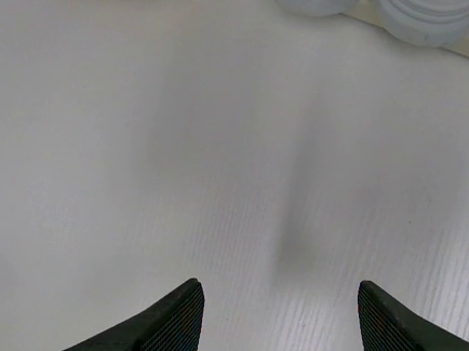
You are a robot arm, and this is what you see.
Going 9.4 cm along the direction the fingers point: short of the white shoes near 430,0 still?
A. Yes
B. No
A

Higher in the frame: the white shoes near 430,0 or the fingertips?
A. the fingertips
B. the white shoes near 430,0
B

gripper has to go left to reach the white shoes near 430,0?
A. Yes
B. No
B

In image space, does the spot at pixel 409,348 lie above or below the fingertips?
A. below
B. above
A

